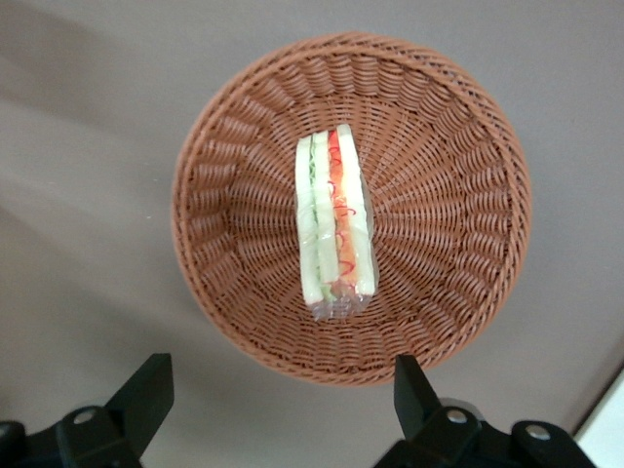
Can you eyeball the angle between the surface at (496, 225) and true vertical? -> 26 deg.
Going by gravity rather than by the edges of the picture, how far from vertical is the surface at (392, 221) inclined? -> 84 deg.
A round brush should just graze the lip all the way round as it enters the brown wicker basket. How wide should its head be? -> 10.7 inches.
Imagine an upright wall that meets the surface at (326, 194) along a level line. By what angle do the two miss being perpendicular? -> 45 deg.
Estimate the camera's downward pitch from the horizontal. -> 76 deg.
